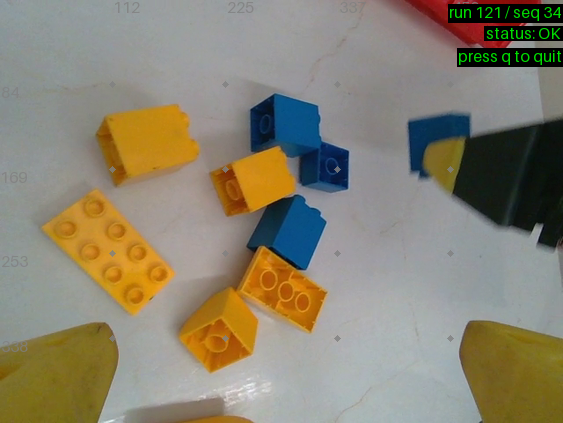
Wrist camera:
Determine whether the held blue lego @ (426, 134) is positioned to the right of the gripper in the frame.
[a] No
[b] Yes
[b]
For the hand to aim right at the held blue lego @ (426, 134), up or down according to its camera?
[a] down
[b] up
[b]
